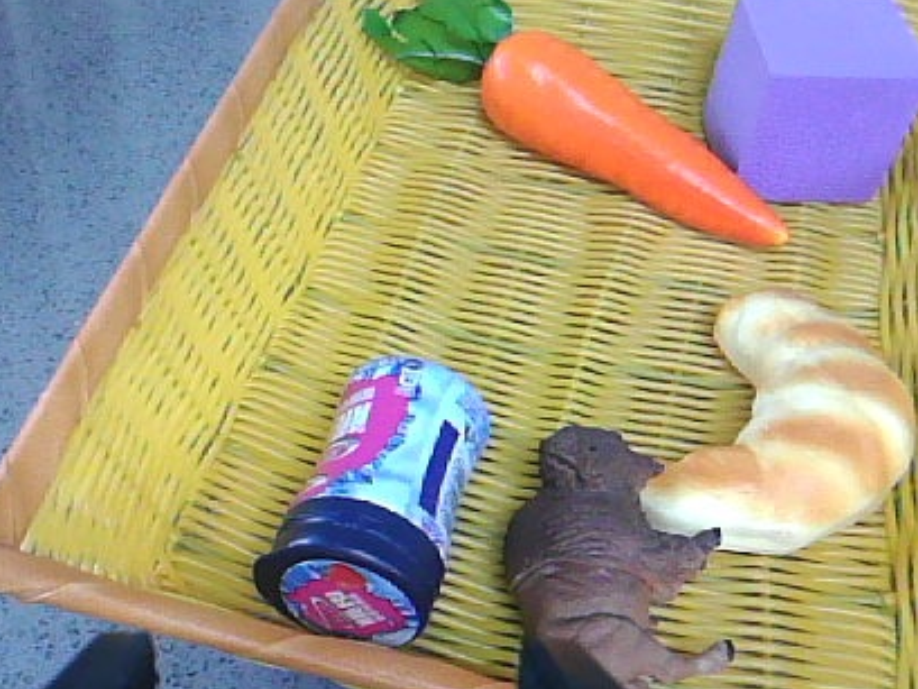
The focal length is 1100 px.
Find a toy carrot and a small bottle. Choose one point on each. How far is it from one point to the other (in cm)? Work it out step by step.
Toy carrot: at (551, 97), depth ≈ 44.7 cm
Small bottle: at (355, 564), depth ≈ 28.6 cm
Gap in the image plane ≈ 19.0 cm
Depth gap = 44.7 - 28.6 = 16.1 cm
Straight-line distance = sqrt(gap in the image plane^2 + depth gap^2) = sqrt(19.0^2 + 16.1^2) = 24.9 cm
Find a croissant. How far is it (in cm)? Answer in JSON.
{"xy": [824, 449], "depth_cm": 33.1}
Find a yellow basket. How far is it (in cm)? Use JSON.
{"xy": [346, 221], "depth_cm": 43.9}
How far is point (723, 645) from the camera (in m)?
0.31
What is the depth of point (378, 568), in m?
0.28
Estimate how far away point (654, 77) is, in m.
0.50
